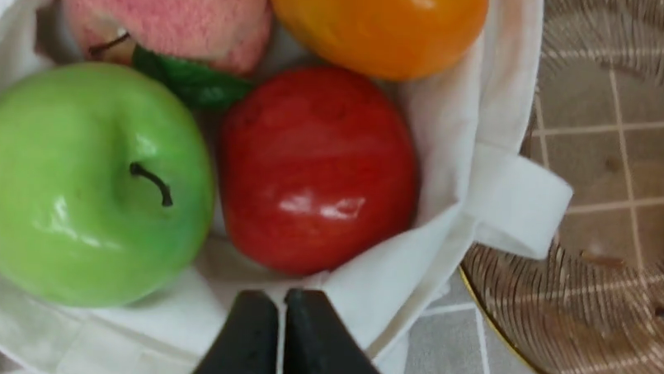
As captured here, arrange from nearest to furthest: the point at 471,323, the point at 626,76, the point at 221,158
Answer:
the point at 221,158
the point at 471,323
the point at 626,76

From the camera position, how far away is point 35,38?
0.841 ft

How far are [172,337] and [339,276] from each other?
0.06 meters

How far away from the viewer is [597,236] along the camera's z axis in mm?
382

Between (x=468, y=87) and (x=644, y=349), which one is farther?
(x=644, y=349)

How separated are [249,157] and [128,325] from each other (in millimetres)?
73

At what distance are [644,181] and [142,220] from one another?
11.02 inches

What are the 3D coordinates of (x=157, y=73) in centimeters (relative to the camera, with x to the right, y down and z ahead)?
(-6.1, -4.0, 25.7)

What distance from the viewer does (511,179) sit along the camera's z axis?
0.24 metres

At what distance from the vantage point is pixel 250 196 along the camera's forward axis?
0.844 ft

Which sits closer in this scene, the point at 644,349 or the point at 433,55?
the point at 433,55

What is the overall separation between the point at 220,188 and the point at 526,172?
10.6 centimetres

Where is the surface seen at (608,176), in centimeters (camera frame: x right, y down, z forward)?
(13.8, -0.6, 38.8)

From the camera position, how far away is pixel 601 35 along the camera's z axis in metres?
0.39

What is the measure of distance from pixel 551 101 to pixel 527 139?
0.03m

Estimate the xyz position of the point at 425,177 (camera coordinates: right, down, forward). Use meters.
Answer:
(0.032, -0.003, 0.261)

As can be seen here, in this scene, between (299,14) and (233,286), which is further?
(233,286)

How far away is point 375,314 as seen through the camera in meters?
0.25

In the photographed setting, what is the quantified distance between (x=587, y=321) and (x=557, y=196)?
0.15 meters

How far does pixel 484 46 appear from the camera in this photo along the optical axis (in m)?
0.26

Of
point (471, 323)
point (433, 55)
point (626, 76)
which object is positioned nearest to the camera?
point (433, 55)

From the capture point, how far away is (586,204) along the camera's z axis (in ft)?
1.25

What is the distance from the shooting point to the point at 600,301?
378mm
